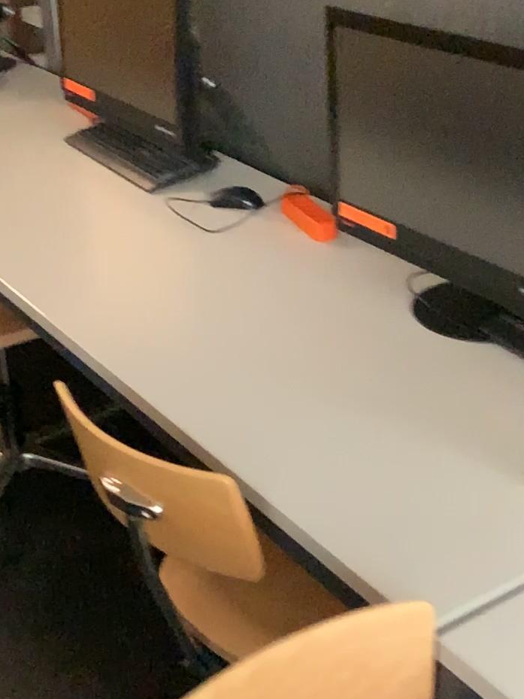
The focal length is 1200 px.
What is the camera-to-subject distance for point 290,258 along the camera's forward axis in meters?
2.15

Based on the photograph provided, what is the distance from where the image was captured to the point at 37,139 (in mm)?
2866

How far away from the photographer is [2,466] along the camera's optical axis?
2855 mm

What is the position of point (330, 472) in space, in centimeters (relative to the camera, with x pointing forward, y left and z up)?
(154, -9, -16)

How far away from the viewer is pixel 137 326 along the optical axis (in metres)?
1.93

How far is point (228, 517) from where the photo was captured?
1559 mm

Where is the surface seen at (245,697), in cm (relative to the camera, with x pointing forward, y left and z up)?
(114, 1, -32)

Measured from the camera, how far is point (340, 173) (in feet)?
6.69

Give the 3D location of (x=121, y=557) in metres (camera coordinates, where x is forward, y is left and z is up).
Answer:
(2.58, 0.29, -0.43)

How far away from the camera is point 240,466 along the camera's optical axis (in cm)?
157

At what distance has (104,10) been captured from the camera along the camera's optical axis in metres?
2.67

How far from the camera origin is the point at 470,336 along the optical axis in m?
1.84
